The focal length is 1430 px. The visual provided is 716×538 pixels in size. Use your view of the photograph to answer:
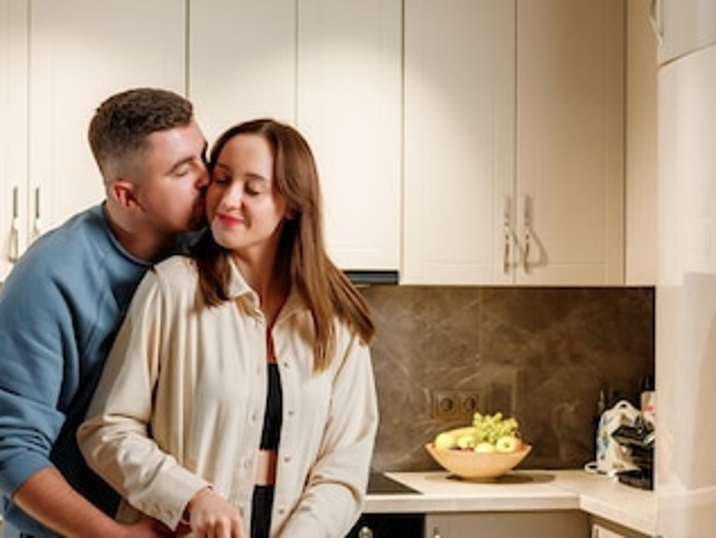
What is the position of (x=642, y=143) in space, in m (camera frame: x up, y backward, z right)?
(0.35, -4.14, 0.79)

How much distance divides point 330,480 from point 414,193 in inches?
71.4

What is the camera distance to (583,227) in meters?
4.21

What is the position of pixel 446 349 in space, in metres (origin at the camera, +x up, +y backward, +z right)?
(-0.25, -4.49, 0.27)

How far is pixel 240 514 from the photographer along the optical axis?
2.32 metres

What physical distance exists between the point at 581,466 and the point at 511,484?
0.52 meters

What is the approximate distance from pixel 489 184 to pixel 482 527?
975 mm

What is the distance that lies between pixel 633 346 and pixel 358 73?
1310 mm

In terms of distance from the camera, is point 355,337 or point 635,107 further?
point 635,107

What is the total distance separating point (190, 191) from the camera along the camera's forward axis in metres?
2.40

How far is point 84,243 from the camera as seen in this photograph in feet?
7.95

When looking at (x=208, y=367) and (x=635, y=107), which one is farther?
(x=635, y=107)

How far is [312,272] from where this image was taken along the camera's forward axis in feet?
7.78

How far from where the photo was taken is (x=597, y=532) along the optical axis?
3.90 meters

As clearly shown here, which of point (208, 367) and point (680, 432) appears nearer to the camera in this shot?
point (208, 367)

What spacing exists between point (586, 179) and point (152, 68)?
4.21 ft

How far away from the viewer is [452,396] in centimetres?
448

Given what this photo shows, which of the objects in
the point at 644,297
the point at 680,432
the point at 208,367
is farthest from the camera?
the point at 644,297

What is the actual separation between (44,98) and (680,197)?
168 cm

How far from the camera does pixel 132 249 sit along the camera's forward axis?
250 cm

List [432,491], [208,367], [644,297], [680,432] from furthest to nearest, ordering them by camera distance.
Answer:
[644,297] → [432,491] → [680,432] → [208,367]

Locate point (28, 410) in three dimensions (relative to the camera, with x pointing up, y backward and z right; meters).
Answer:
(-0.23, -2.26, -0.53)

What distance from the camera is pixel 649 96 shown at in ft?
13.5
